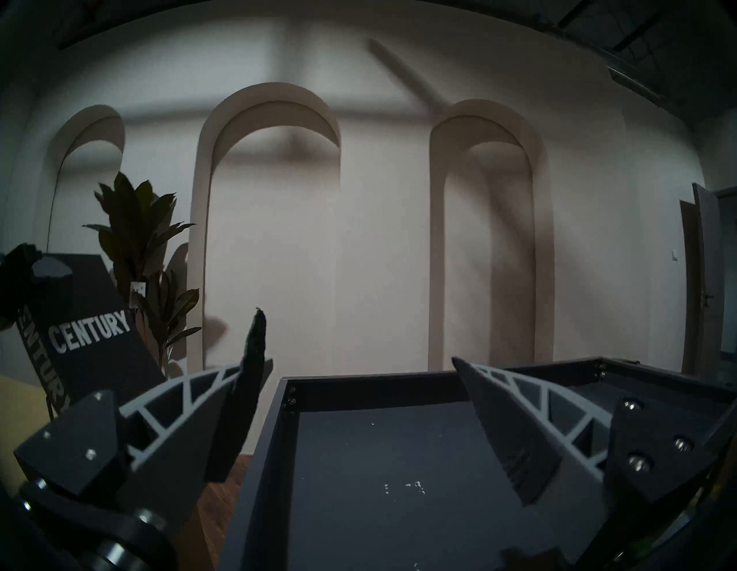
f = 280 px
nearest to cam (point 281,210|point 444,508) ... point 444,508
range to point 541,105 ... 1.63 meters
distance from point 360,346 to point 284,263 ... 0.66 meters
